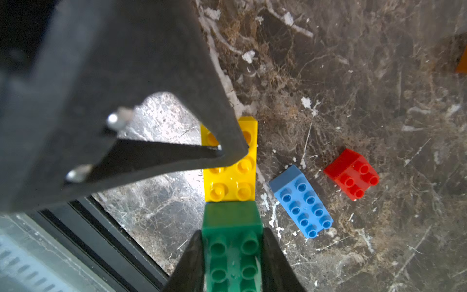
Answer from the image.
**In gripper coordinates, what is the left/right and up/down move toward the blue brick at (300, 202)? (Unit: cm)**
right: 6.3 centimeters, down: 2.5 centimeters

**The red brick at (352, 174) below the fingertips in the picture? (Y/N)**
N

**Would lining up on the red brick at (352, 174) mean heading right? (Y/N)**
Y

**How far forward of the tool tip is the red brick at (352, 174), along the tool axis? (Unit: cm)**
approx. 6.1 centimeters

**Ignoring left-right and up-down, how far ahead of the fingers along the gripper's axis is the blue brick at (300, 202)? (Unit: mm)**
approx. 53 millimeters

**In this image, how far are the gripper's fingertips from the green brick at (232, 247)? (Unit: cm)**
approx. 1.0 centimeters

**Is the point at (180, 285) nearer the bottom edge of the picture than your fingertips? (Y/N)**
Y

